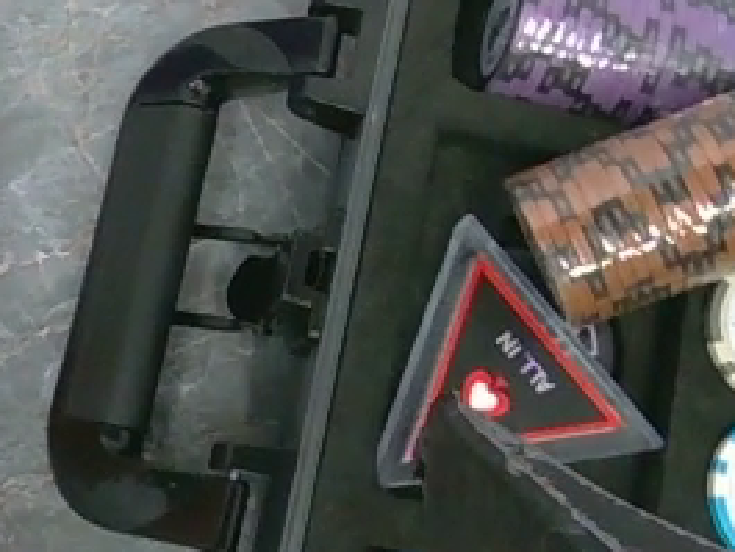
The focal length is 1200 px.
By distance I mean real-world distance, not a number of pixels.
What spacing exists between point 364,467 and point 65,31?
6.11 inches

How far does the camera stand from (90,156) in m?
0.33

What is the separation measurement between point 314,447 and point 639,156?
0.321ft

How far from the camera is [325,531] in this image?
10.74 inches

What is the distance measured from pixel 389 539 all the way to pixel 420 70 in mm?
115

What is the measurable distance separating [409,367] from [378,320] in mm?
13

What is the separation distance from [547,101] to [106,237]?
4.60 inches

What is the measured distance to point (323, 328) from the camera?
0.28m

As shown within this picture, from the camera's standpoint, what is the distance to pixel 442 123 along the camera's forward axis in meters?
0.30

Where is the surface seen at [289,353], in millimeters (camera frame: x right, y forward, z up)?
(-23, 332, -21)

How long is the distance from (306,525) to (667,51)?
0.14 m

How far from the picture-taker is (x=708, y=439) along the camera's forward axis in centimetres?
30.1

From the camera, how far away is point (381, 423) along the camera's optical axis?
283 mm

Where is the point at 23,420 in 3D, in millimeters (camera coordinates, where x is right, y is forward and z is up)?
(-92, 310, -39)

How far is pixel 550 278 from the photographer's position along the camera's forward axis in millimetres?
285

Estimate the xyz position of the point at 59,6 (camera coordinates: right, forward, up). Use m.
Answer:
(-0.090, 0.340, 0.078)

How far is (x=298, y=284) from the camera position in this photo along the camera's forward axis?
0.935 ft

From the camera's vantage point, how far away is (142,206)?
309mm
